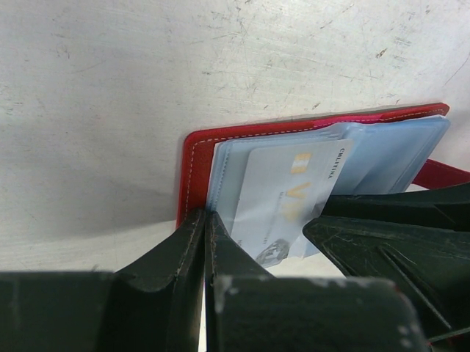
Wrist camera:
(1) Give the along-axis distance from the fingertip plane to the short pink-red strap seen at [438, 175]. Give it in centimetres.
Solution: 5.5 cm from the fingertips.
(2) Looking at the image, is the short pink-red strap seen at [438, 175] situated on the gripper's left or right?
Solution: I'm going with right.
